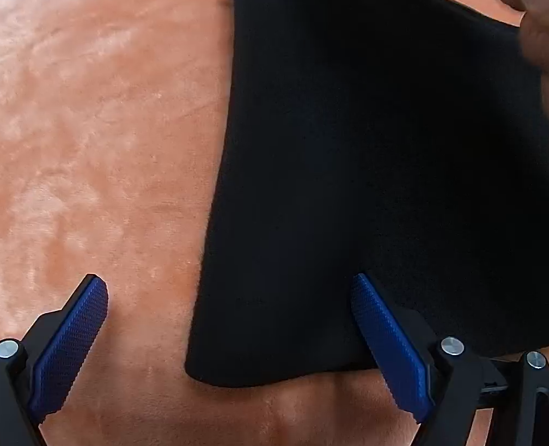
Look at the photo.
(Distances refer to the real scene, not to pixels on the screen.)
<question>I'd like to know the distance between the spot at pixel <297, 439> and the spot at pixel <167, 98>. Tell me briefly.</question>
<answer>Just about 171 mm.</answer>
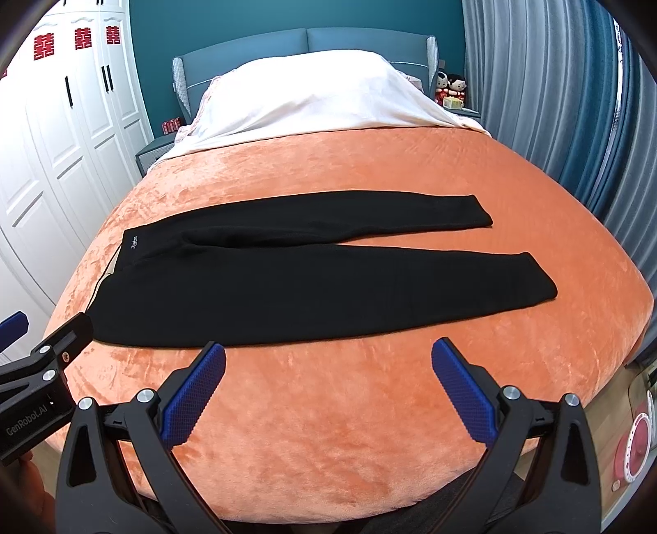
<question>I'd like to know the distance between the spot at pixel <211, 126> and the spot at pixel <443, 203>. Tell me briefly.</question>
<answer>Just about 1123 mm.</answer>
